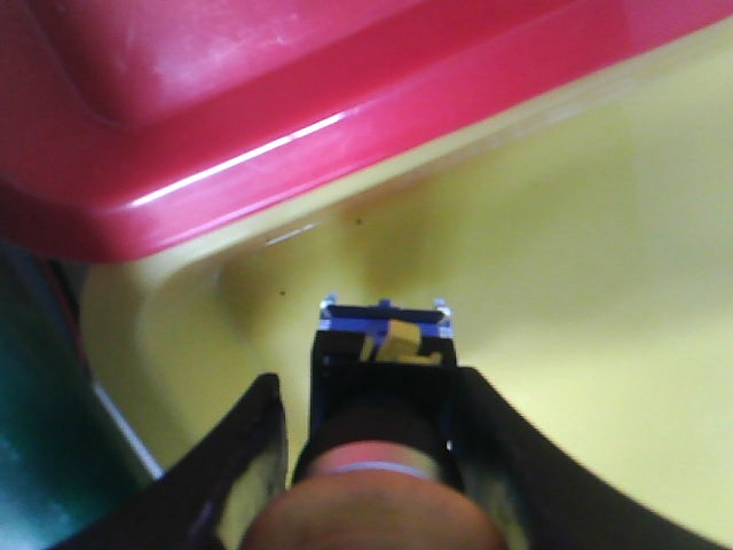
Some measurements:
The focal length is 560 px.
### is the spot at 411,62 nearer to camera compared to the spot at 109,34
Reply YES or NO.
YES

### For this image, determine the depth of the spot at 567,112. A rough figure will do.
140 millimetres

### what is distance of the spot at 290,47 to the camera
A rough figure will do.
134 millimetres

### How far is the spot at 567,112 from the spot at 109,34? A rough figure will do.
111 millimetres

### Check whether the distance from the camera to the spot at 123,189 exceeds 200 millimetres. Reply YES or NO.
NO

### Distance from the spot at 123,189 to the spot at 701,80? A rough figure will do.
137 millimetres

